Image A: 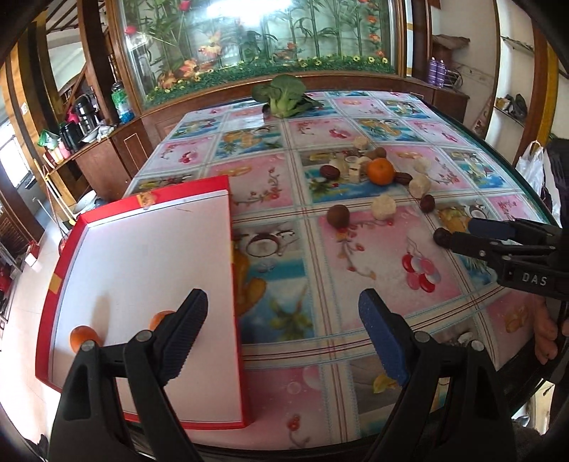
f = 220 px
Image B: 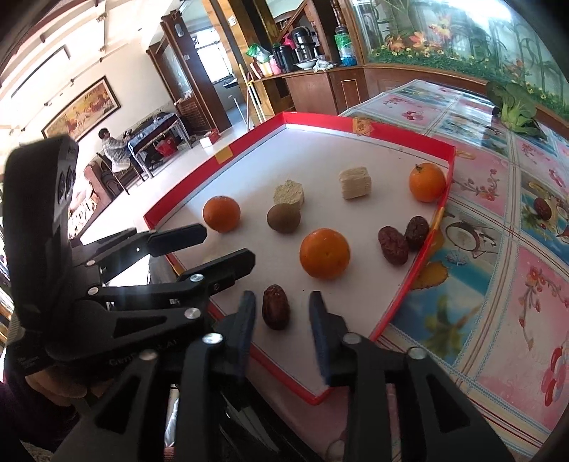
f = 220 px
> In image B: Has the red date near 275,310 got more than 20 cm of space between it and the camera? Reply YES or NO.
NO
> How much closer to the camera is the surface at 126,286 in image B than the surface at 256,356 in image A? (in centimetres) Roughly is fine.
5
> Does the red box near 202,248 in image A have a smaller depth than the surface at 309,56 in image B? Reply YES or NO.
YES
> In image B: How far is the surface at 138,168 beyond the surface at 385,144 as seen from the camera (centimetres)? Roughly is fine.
263
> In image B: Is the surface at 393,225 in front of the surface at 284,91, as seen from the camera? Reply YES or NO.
YES
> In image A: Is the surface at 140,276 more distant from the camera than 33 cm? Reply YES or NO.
NO
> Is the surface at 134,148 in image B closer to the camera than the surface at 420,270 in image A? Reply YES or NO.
NO
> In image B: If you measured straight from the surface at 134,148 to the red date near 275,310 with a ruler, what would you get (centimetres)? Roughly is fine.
357
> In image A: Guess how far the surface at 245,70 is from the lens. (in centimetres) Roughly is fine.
104
